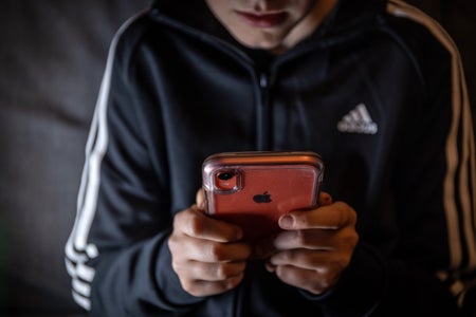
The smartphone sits 0.52 meters from the camera.
